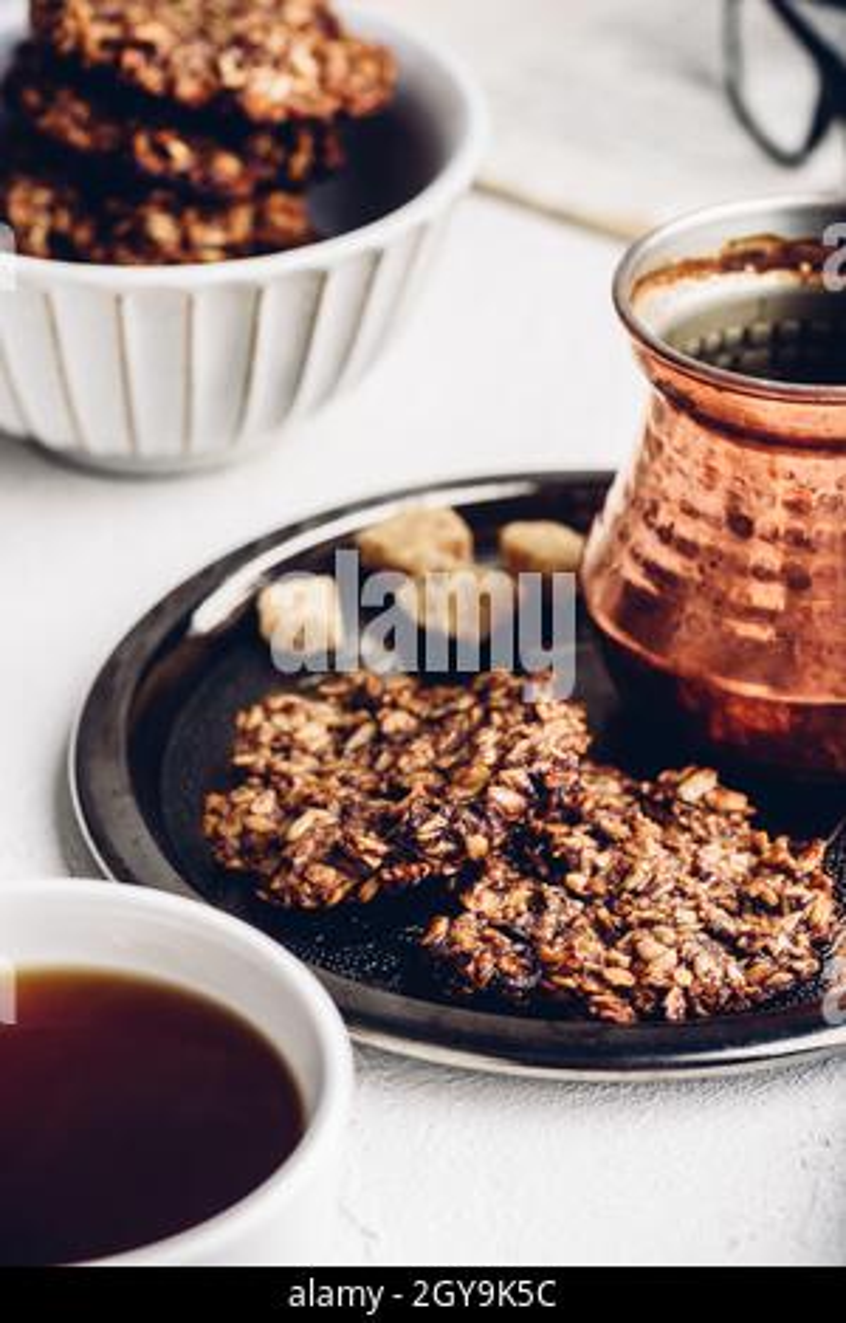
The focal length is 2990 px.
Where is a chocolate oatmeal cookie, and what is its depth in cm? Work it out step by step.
Location: (387, 782)
Opposite edges: (204, 830), (585, 732)
Size in pixels = √((585 − 204)² + (830 − 732)²) = 393 px
Actual size ≈ 7.0 cm
Distance = focal length × actual size ÷ size in pixels = 2990 × 7.0 ÷ 393 = 53.3 cm
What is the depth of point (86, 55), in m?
0.612
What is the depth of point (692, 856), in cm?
51.9
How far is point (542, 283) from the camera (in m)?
0.761
